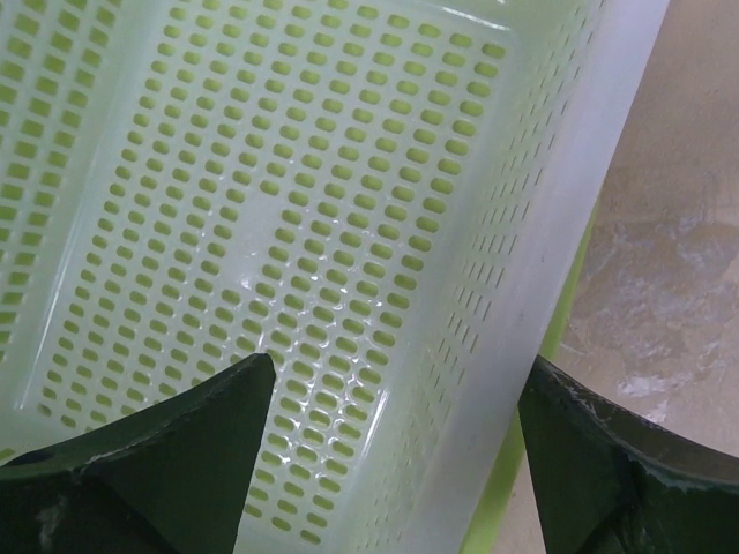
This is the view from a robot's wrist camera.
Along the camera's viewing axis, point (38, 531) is 5.9 cm out.
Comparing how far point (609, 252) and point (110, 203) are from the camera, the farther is point (110, 203).
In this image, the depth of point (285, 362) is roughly 25.4 cm.
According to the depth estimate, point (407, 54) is 24.1 cm from the camera.
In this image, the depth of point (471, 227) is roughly 22.0 cm.
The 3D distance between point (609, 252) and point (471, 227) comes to 6.5 cm.
